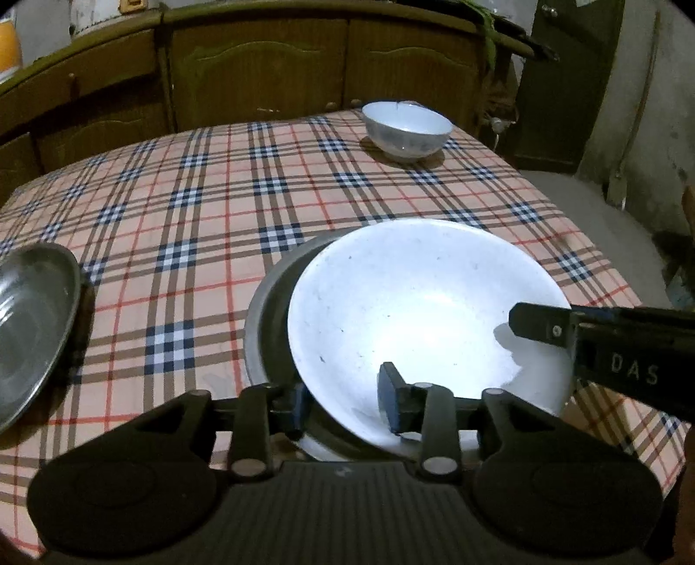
The distance between the lens and the wide white bowl @ (413, 304) is 202 mm.
distance from pixel (363, 394) to the dark door @ (564, 87) is roughly 2002 mm
By my estimate, pixel (312, 280) is 170 mm from the camera.
The depth of the dark door @ (564, 87) is 1202 mm.
The picture puts the grey metal dish @ (262, 313) at a depth of 185 mm.
The extra depth of pixel (591, 137) over pixel (363, 394) is 1371 mm.
